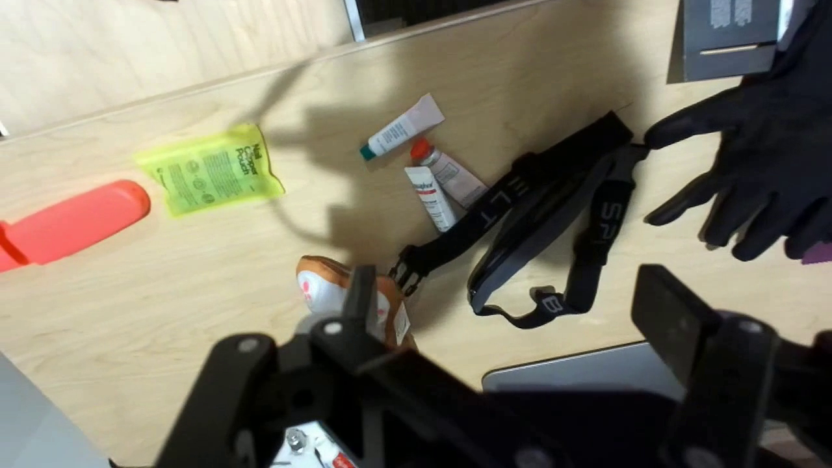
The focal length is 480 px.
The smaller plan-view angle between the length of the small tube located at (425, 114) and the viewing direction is 66°.
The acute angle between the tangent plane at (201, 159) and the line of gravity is 82°.
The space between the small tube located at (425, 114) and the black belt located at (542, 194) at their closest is 6.6 cm.
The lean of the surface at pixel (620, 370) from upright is 90°.
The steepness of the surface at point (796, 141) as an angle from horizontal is 36°.
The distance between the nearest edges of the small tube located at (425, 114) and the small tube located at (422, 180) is 2.2 cm.
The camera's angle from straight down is 32°.
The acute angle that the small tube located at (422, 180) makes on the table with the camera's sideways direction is 62°.
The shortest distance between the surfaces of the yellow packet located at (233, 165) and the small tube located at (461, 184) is 10.9 cm.
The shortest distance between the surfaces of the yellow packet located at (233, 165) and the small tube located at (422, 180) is 10.2 cm.
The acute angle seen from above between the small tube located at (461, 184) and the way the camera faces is 41°.
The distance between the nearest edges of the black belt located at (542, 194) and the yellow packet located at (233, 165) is 11.2 cm.
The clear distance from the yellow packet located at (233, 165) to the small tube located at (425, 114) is 7.2 cm.
